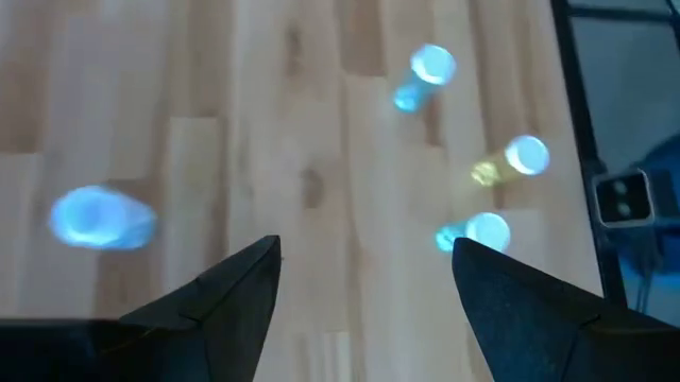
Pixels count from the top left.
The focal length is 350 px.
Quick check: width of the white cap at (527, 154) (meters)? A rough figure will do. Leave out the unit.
0.03
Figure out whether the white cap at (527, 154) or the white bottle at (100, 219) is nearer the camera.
white bottle
